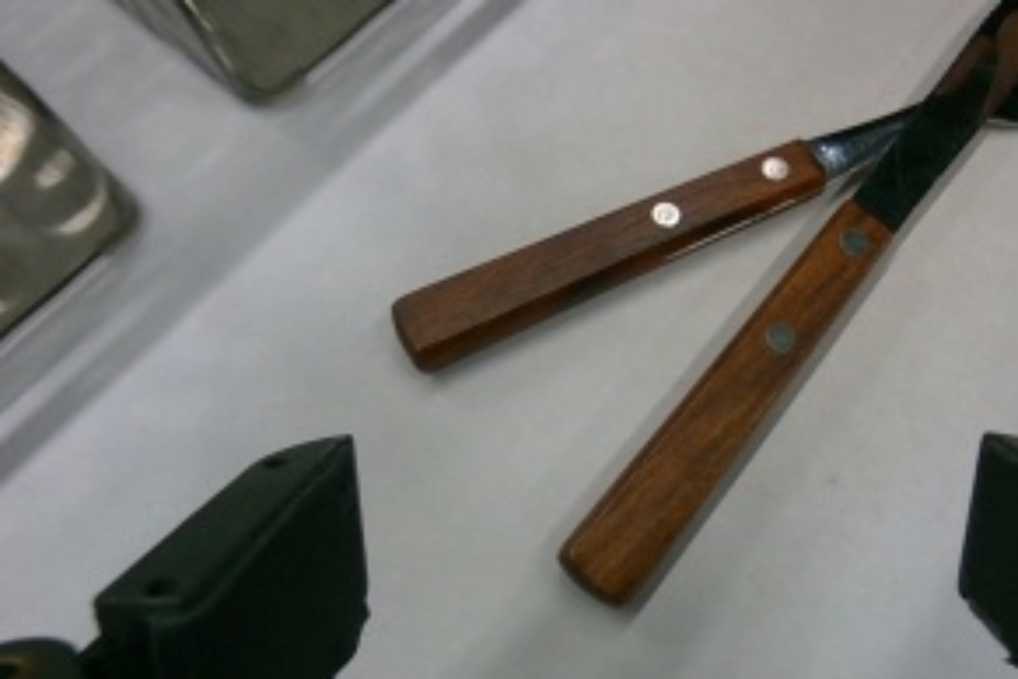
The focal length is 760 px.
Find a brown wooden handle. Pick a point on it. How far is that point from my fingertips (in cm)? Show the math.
Where the fingertips would meet: at (669, 470), depth ≈ 11.4 cm
Brown wooden handle: at (484, 306), depth ≈ 15.6 cm
Ahead = object depth − fingertip depth = 15.6 − 11.4 = 4.2 cm
Right of the fingertips ≈ -3.4 cm
Down from the fingertips ≈ -3.1 cm
Total distance = √(ahead² + right² + down²) = √(4.2² + (-3.4)² + (-3.1)²) = 6.2 cm
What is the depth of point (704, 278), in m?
0.169
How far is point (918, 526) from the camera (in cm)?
15.1
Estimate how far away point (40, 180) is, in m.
0.148
